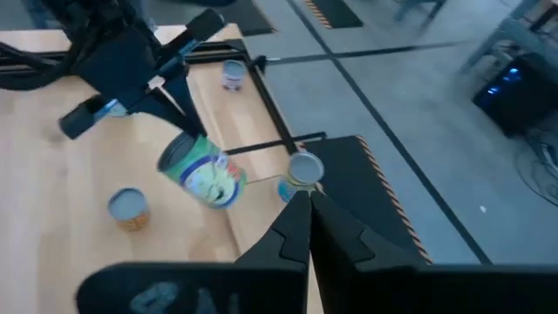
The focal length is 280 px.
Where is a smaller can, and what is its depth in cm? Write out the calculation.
Location: (128, 209)
Opposite edges: (119, 190), (139, 229)
Span in the image = √((139 - 119)² + (229 - 190)²) = 44 px
True span ≈ 8.2 cm
Distance from the camera = focal length × true span / span in the image = 280 × 8.2 / 44 = 52.2 cm
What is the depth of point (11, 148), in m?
0.578
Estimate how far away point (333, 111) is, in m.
2.109
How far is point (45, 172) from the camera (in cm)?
56.5
